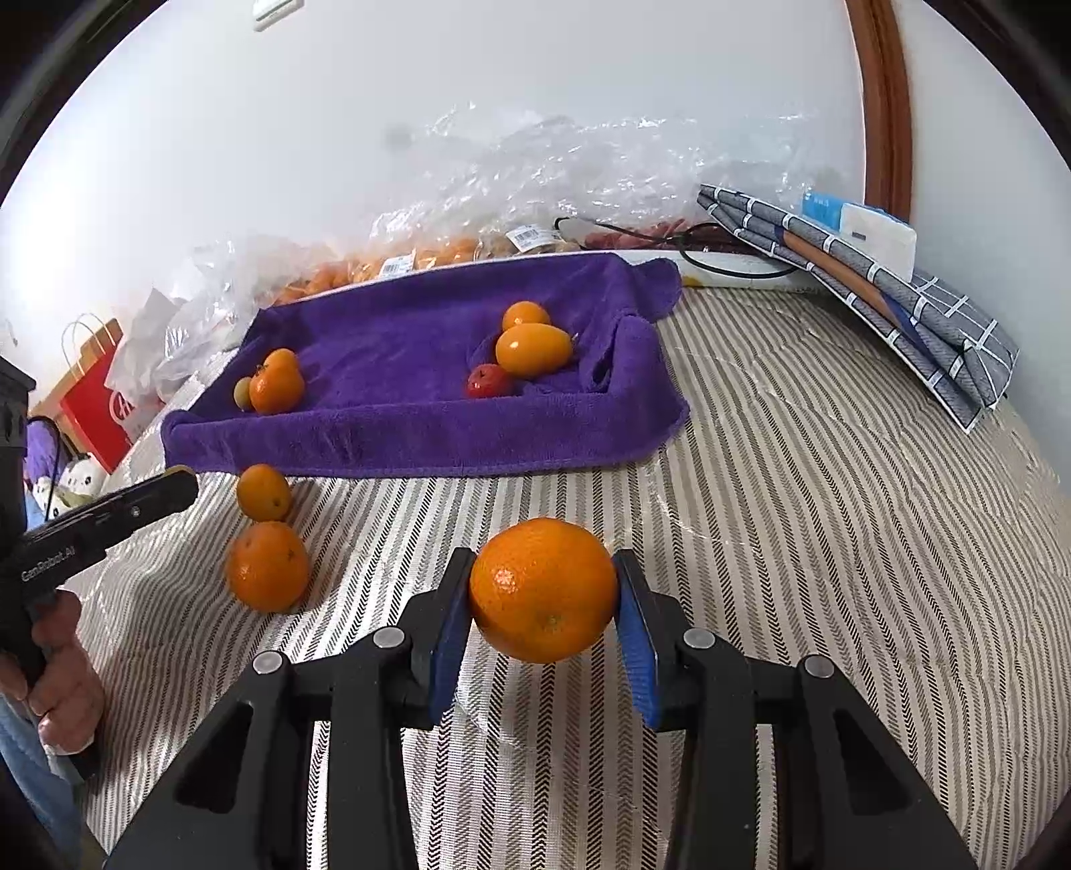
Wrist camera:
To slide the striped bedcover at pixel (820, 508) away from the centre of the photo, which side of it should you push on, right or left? left
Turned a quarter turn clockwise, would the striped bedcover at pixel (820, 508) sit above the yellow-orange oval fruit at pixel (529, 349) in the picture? no
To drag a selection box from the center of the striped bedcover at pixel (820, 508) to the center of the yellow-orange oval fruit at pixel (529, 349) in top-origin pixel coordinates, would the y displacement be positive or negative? negative
